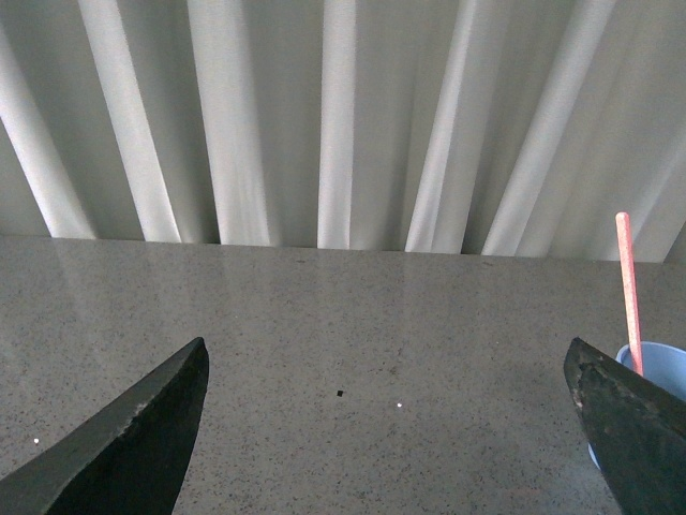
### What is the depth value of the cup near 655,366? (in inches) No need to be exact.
I'd say 14 in.

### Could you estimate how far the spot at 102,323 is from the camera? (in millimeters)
I'd say 507 mm.

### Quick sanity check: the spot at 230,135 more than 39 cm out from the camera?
yep

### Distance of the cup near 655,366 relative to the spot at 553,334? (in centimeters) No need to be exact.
They're about 16 cm apart.

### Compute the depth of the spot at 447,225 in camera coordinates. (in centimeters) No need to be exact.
65 cm from the camera.

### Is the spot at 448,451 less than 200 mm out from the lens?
nope

